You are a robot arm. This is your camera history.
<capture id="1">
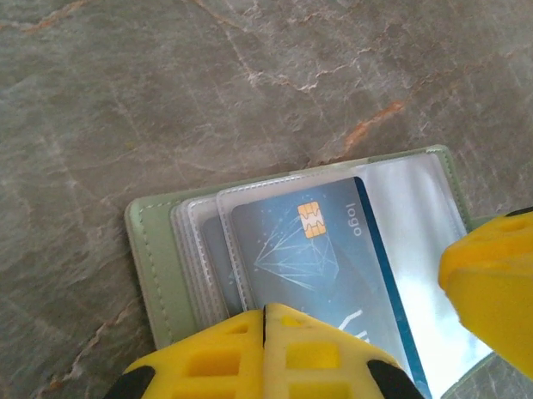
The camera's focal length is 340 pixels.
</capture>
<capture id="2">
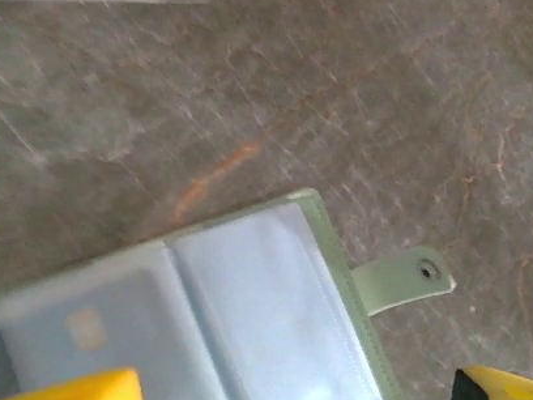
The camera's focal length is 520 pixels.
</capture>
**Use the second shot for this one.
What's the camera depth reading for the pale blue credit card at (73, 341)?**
0.158 m

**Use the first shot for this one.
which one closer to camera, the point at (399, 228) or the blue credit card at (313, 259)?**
The blue credit card at (313, 259)

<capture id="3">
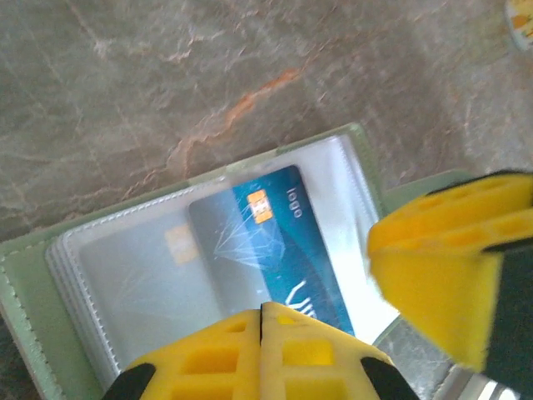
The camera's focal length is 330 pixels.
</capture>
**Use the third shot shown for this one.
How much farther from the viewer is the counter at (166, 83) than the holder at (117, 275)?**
0.024 m

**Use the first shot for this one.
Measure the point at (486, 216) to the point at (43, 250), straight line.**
0.216 m

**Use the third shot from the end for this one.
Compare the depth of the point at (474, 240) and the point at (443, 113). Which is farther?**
The point at (443, 113)

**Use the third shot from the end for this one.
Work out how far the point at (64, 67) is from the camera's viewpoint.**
0.095 m

